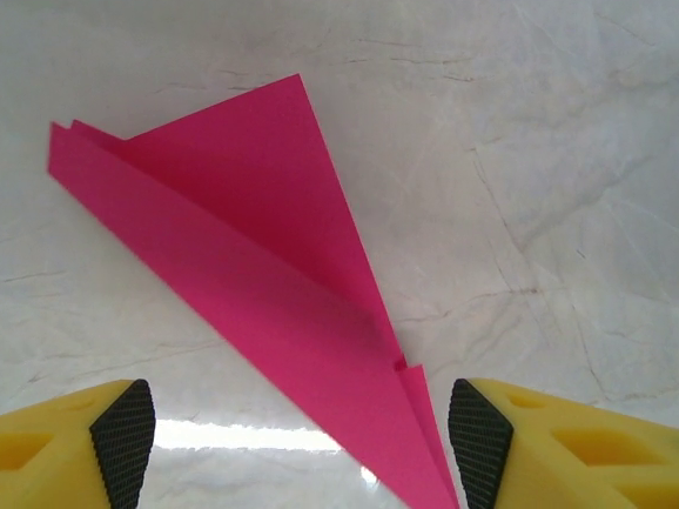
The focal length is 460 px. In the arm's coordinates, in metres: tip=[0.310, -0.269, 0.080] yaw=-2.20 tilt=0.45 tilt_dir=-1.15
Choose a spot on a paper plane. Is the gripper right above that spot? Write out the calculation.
Paper plane: at (267, 285)
Where the gripper would land: (257, 326)
Offset right in the picture ≈ 0.004 m
Offset up in the picture ≈ 0.014 m
Picture right, in the arm's axes = (cos(yaw), sin(yaw)) = (cos(-2.20), sin(-2.20)) = (-0.589, -0.808)
Picture up, in the arm's axes = (-sin(yaw), cos(yaw)) = (0.808, -0.589)
Move = offset right * picture right + offset up * picture up = 0.004 * (-0.589, -0.808) + 0.014 * (0.808, -0.589) = (0.009, -0.011) m
New position = tip + move = (0.310, -0.269) + (0.009, -0.011) = (0.319, -0.280) m
Length of the move = sqrt(0.009^2 + (-0.011)^2) = 0.014 m
Lined up (within 0.02 m)? 0.014 < 0.02, so yes
